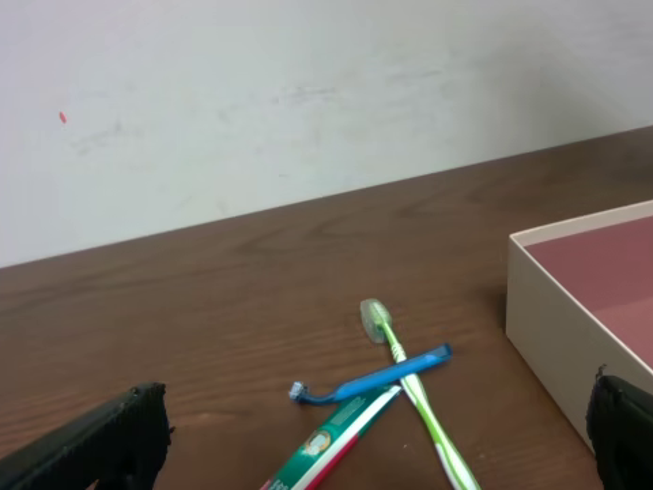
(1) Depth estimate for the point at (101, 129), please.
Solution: ~559 mm.
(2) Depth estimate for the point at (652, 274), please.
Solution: ~329 mm.
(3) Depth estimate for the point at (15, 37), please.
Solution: ~507 mm.
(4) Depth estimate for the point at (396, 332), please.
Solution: ~369 mm.
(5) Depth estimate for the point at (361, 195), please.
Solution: ~619 mm.
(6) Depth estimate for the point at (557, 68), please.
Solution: ~592 mm.
